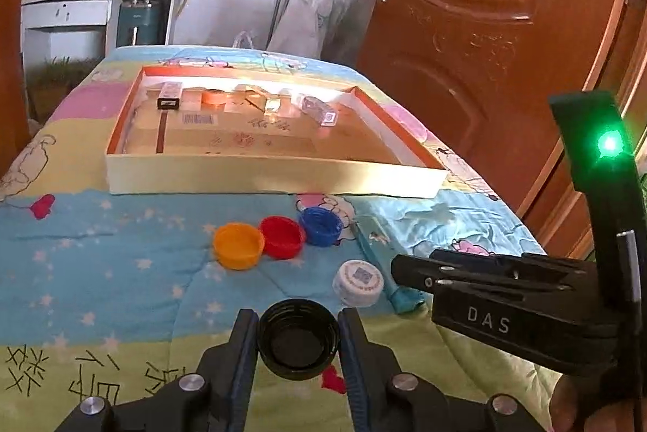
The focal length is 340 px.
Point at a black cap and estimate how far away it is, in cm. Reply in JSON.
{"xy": [299, 345], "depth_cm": 12.1}
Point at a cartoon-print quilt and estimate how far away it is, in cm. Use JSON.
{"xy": [84, 277], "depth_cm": 16.0}
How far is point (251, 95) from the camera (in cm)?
38.8
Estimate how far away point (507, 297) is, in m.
0.11
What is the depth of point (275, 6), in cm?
178.1
